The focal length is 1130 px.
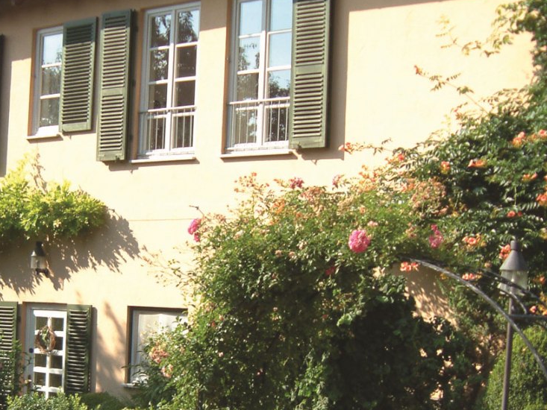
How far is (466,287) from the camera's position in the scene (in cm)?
999

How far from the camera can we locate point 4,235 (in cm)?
1375

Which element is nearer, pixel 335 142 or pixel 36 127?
pixel 335 142

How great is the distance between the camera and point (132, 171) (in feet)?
42.5

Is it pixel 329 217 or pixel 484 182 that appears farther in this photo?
pixel 484 182

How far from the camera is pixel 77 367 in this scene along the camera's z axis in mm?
13287

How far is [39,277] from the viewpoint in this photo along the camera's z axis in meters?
13.8

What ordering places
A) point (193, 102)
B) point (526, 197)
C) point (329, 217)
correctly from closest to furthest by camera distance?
point (329, 217) < point (526, 197) < point (193, 102)

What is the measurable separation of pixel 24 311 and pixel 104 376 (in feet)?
5.57

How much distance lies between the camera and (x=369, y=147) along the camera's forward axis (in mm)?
10979

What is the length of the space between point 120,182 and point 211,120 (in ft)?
4.90

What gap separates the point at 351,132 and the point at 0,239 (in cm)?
518

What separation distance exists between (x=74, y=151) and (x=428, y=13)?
483cm

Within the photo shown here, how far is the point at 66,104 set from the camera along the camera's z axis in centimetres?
1365

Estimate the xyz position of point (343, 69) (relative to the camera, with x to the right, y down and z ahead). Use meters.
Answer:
(0.71, -1.37, 11.43)

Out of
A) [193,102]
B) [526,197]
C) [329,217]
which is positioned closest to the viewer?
[329,217]

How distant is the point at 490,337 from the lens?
10.1 meters

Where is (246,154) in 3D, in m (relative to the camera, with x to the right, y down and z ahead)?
(-0.28, -0.53, 11.89)

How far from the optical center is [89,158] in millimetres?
13389

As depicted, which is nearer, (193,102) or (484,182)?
(484,182)

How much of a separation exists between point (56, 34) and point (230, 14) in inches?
113

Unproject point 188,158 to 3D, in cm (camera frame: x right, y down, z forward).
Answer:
(-94, -51, 1238)

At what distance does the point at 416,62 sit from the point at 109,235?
4.32 m
